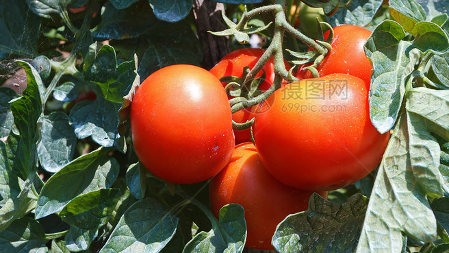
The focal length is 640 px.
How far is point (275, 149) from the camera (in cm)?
36.6
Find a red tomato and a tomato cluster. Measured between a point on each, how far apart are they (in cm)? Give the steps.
Red tomato: at (319, 133), depth: about 35.7 cm
Tomato cluster: at (280, 132), depth: about 36.2 cm
Difference in the image plane: about 2.1 cm
Depth difference = 36.2 - 35.7 = 0.5 cm
Total distance = sqrt(difference in the image plane^2 + depth difference^2) = sqrt(2.1^2 + 0.5^2) = 2.2 cm
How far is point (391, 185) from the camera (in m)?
0.346
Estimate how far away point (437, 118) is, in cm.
34.2
